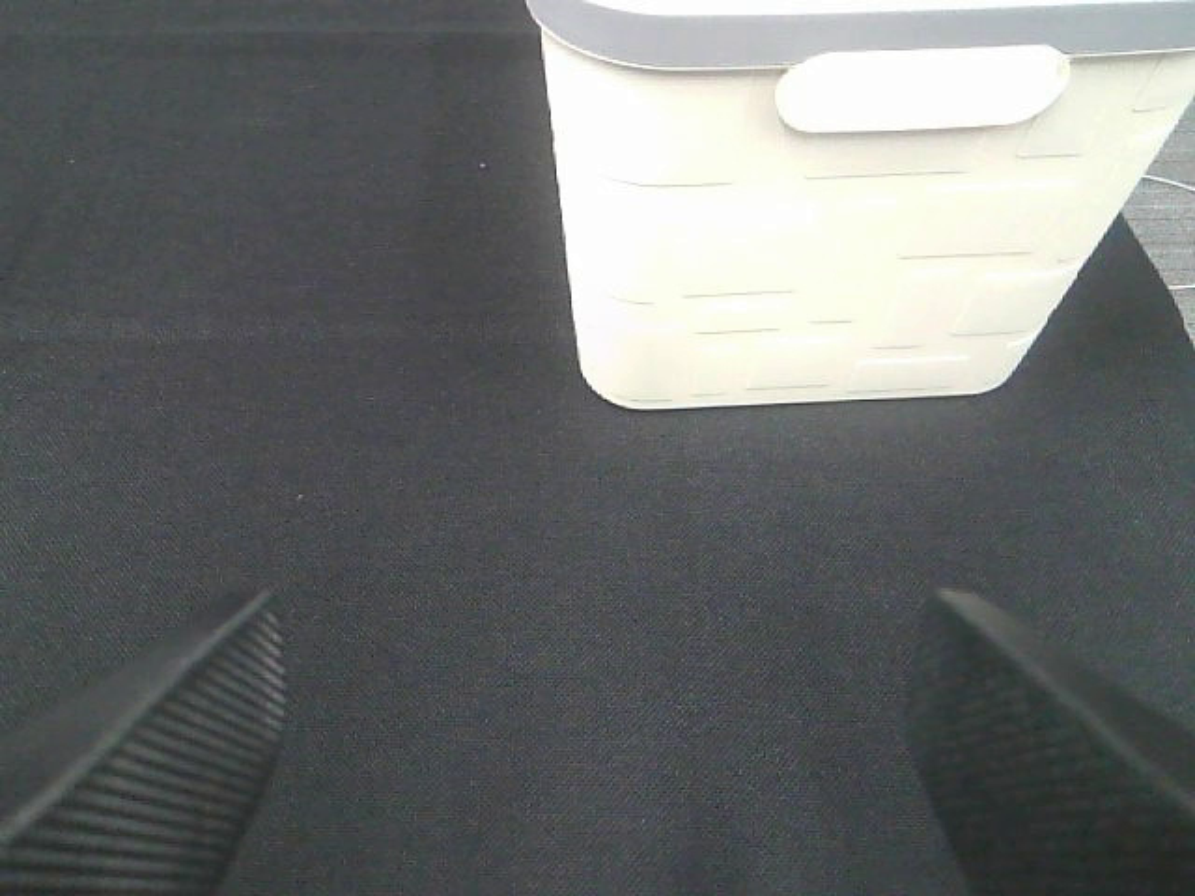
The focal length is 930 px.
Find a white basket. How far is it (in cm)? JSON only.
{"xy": [805, 224], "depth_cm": 35.0}
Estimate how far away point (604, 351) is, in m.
0.420
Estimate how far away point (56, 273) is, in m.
0.506
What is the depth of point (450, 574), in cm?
39.4
